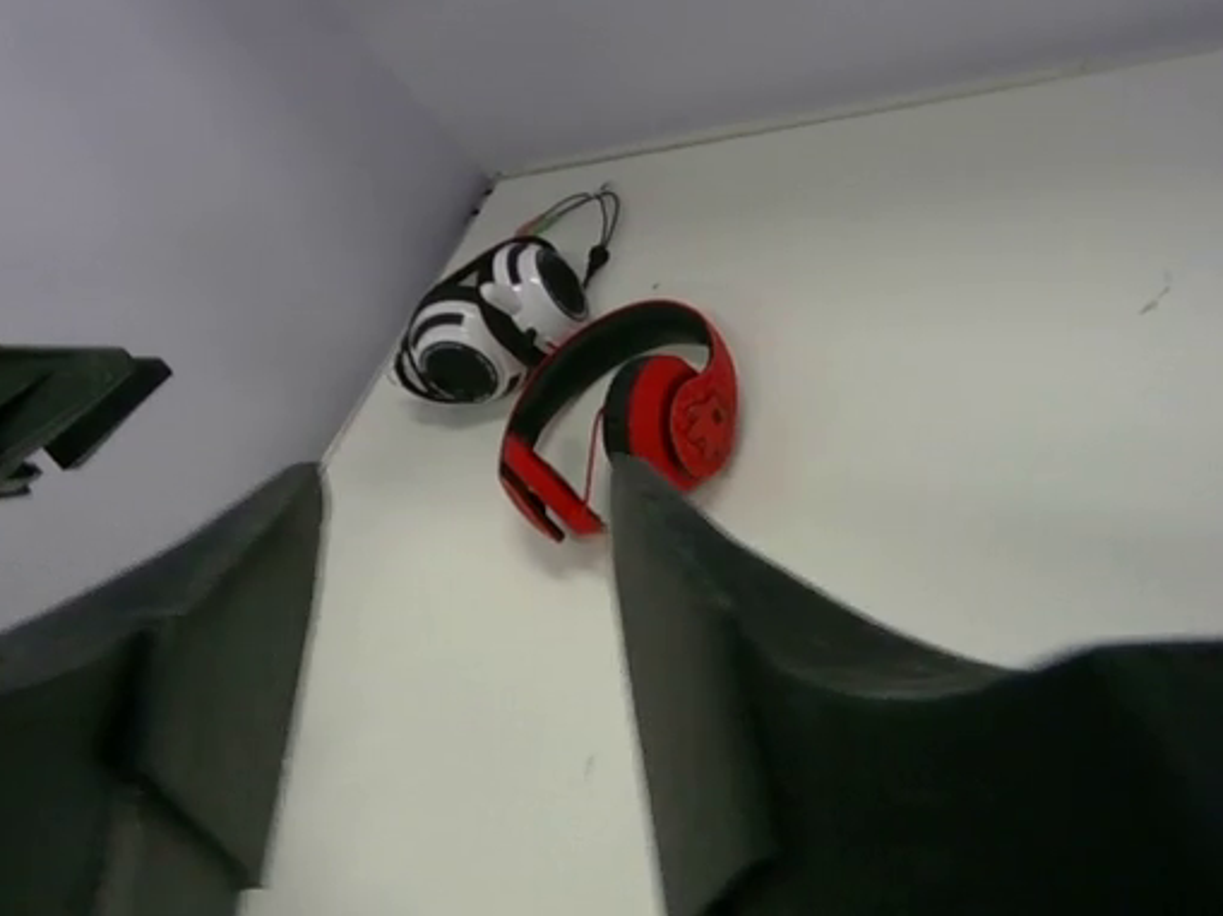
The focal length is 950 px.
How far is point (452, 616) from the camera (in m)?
0.663
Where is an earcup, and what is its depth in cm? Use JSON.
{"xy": [635, 412], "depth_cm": 54.9}
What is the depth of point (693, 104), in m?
0.827
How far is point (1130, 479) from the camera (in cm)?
43.2
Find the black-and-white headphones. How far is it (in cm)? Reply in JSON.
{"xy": [498, 316], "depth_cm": 70.9}
